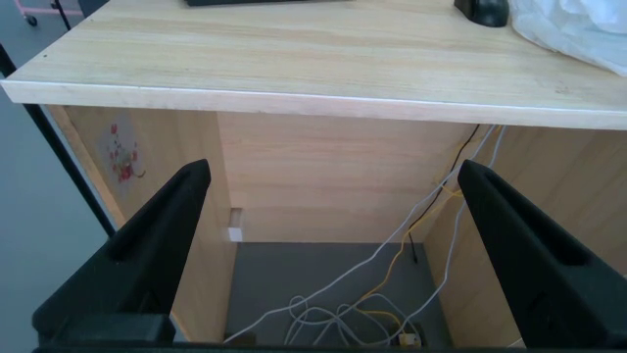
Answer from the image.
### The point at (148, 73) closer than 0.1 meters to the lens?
No.

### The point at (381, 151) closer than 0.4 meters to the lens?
No.

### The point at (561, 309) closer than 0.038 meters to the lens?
No.

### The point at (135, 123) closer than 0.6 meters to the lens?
Yes.

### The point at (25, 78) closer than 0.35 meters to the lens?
Yes.

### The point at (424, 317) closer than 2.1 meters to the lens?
Yes.

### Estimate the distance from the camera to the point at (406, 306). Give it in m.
1.099

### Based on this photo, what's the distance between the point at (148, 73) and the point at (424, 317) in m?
1.114

